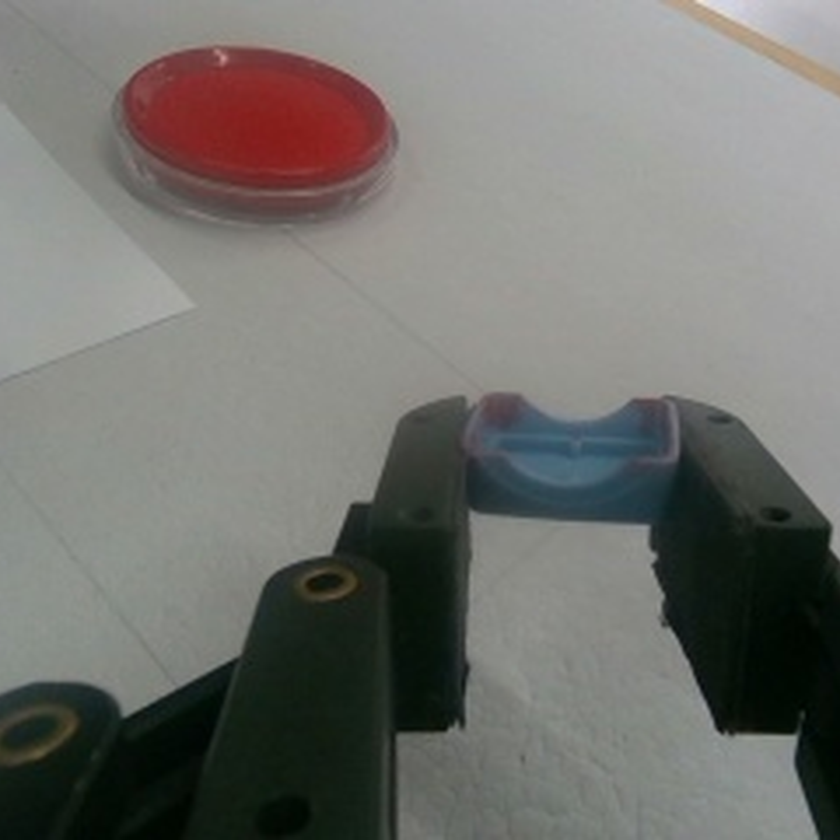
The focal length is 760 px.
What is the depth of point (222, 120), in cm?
21.8
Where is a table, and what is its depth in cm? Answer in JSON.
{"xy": [806, 264], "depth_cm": 26.1}
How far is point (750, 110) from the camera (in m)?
0.337
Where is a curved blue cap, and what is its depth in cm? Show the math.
Position in the image: (572, 456)
Edge pixels: (466, 454), (676, 463)
Apparent size = √((676 − 466)² + (463 − 454)²) = 210 px
Actual size ≈ 2.2 cm
Depth = focal length × actual size ÷ apparent size = 760 × 2.2 ÷ 210 = 8.0 cm
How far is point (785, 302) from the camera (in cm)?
24.2
